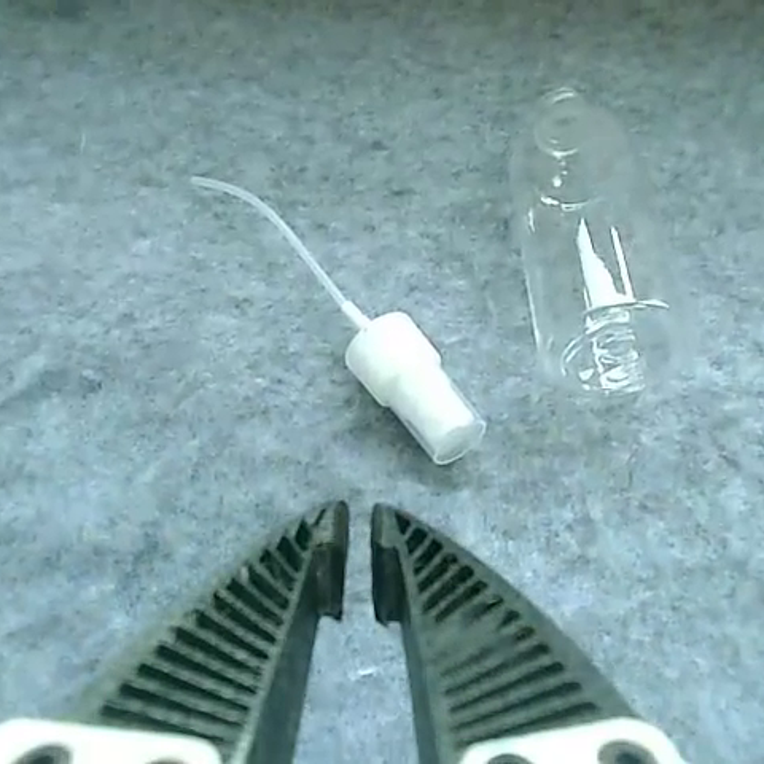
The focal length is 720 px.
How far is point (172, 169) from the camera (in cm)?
27.0
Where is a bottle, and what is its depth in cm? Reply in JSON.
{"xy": [604, 306], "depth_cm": 22.7}
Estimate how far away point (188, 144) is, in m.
0.277
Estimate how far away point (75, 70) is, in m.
0.306
